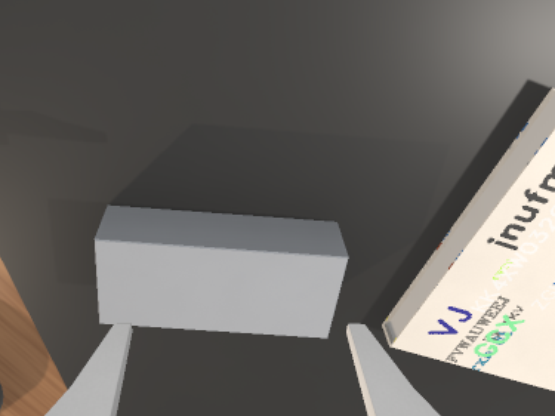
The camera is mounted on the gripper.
Guess how far the block near column 218, row 271 is from the lens. 22.1 cm
Judge whether point column 481, row 107 lies more than 8.9 cm away from the camera. yep
camera to point column 22, row 234 distance pls 23.4 cm
I want to know how far point column 165, row 172 is from the camera. 22.1 cm
